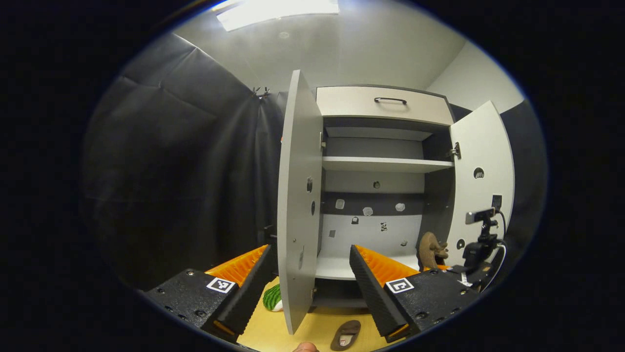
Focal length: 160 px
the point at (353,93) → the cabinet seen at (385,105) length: 12 centimetres
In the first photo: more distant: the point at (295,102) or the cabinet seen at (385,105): the cabinet seen at (385,105)
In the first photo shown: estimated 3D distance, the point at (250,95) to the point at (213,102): 33 centimetres
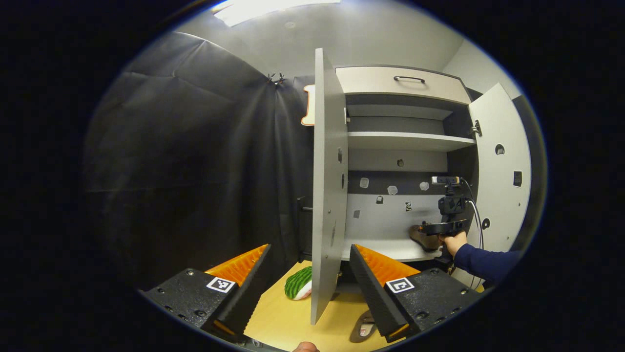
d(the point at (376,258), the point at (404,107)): 61 centimetres
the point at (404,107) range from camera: 47 centimetres
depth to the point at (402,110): 49 centimetres
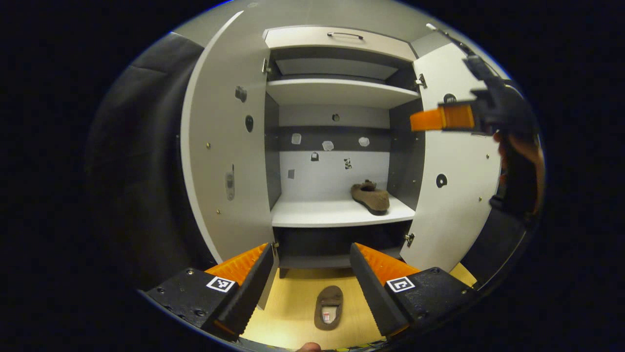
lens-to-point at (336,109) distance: 57 centimetres
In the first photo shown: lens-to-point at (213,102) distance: 57 centimetres
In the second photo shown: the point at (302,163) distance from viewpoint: 89 centimetres
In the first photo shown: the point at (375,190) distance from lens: 66 centimetres
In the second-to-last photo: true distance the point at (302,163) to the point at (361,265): 82 centimetres
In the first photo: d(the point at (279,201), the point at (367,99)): 46 centimetres
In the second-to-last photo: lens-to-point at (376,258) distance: 11 centimetres
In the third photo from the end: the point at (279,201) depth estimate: 21 centimetres
